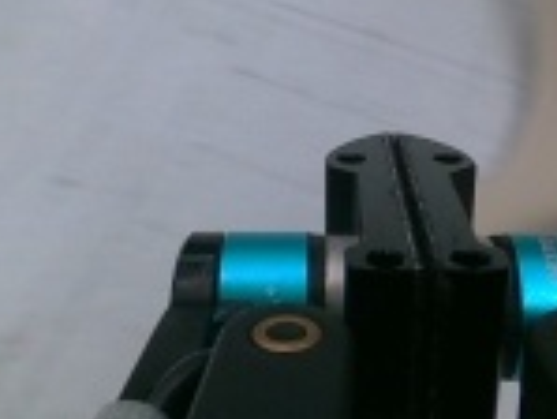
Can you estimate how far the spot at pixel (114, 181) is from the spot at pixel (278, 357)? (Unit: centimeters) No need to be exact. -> around 10 centimeters
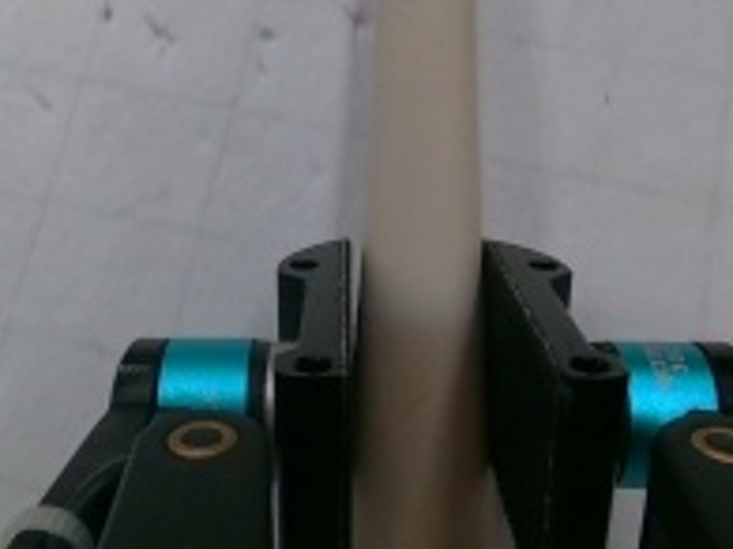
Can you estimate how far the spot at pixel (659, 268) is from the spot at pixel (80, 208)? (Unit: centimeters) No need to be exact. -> around 8 centimeters
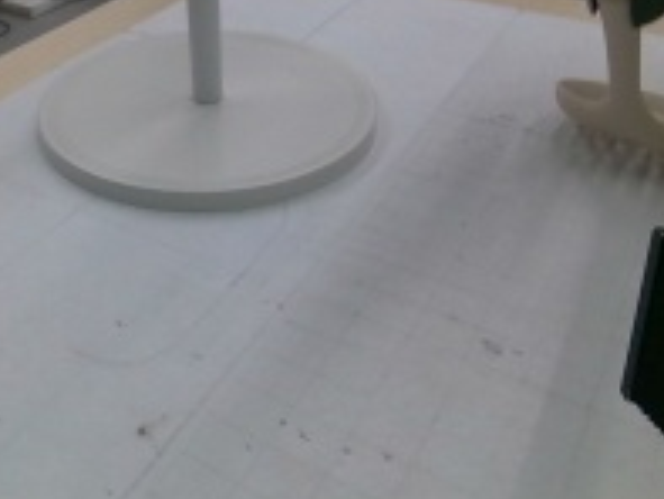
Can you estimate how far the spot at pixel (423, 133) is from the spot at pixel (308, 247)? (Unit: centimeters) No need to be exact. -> around 14 centimeters
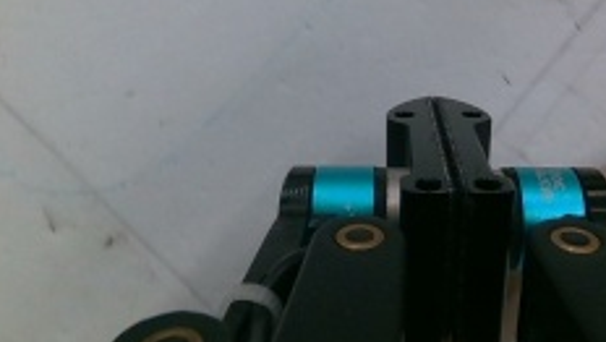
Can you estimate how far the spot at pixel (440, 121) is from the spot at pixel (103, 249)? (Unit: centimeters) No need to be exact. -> around 8 centimeters
